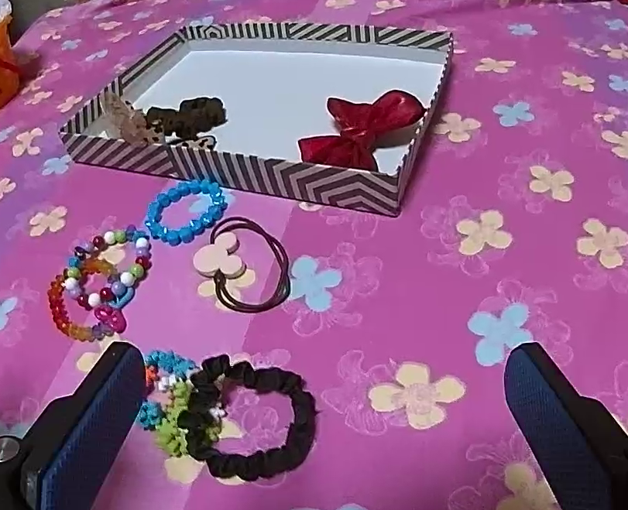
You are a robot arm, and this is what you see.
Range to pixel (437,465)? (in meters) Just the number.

0.205

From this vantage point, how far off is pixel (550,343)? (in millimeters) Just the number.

236

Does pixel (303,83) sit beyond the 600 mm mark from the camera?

no

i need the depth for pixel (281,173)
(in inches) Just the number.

12.7

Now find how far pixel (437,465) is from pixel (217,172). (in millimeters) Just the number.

252

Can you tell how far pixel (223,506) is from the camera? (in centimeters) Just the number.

20.5

